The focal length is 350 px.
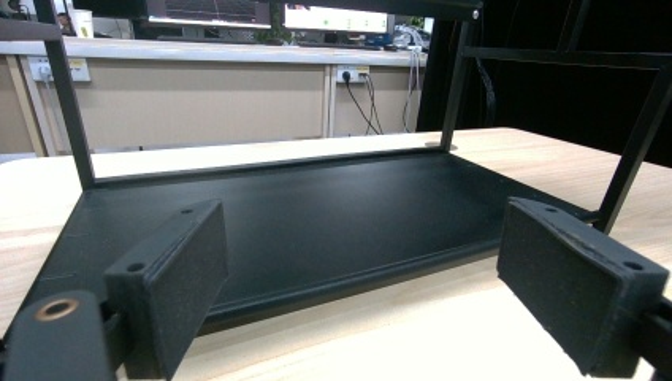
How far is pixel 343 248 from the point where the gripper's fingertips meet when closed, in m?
0.097

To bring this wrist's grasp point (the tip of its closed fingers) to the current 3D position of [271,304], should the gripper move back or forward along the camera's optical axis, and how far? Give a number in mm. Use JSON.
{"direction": "forward", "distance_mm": 45}

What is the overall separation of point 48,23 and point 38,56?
1.267 metres

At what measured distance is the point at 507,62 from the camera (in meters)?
1.278

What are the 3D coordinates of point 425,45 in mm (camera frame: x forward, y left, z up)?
(1837, -486, 782)

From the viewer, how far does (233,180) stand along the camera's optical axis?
295mm

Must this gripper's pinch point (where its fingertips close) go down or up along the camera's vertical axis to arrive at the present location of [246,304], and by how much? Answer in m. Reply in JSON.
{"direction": "down", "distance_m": 0.044}

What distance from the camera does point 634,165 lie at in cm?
22.9

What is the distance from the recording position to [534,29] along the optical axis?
117.2cm

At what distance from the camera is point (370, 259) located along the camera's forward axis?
0.644 ft

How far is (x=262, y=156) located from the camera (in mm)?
401

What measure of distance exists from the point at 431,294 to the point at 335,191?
0.128 metres

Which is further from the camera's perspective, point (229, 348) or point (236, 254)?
point (236, 254)

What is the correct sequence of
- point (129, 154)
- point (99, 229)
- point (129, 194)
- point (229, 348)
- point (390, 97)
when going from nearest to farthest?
point (229, 348), point (99, 229), point (129, 194), point (129, 154), point (390, 97)

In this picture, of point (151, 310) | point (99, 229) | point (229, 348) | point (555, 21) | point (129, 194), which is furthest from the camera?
point (555, 21)

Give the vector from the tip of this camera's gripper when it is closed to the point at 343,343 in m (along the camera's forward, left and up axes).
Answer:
(0.035, 0.006, -0.058)

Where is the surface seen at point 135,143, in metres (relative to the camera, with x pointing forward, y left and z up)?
(1.323, 0.769, 0.185)

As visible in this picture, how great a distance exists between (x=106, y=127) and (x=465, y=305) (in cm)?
144.5

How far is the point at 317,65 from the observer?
1.531 m

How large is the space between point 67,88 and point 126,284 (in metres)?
0.239

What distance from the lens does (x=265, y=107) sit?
1.493m

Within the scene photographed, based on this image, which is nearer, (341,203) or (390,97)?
(341,203)

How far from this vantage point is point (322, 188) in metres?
0.289

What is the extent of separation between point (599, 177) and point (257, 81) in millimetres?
1296

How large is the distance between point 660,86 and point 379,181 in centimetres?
20.0

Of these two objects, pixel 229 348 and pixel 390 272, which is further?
pixel 390 272

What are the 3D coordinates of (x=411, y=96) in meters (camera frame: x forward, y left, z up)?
(1.799, -0.400, 0.499)
